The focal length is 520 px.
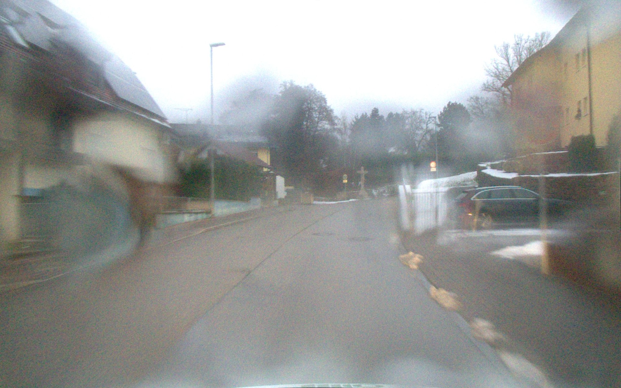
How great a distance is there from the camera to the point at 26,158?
1336 centimetres

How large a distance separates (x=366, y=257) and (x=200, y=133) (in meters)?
54.6

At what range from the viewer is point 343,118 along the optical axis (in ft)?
261

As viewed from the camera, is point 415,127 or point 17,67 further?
point 415,127

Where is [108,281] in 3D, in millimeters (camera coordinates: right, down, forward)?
(-3498, 1458, 8817)

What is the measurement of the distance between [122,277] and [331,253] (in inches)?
204

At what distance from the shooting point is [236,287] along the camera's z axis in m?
8.11

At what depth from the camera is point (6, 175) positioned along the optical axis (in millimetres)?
13037

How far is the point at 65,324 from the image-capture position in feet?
19.7

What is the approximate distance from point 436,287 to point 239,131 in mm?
59432

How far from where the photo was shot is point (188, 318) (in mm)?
6348

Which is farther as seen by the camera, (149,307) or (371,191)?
(371,191)

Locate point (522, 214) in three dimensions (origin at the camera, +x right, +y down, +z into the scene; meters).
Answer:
(7.29, 0.80, 18.41)

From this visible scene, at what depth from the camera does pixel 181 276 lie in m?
9.13

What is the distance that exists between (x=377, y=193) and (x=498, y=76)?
55475 millimetres

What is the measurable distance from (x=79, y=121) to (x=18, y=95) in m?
2.89

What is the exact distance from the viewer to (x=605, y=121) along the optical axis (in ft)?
29.2

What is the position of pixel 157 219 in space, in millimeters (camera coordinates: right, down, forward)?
(-5853, 1012, 19265)

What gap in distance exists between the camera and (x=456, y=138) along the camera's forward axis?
172ft

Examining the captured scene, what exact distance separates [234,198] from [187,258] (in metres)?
17.4

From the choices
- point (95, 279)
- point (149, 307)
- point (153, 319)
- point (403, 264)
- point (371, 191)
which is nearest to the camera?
point (153, 319)

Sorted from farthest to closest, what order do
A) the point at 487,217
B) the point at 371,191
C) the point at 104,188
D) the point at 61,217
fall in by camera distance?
the point at 371,191 > the point at 104,188 > the point at 487,217 > the point at 61,217

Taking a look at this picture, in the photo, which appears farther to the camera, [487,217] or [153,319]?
[487,217]
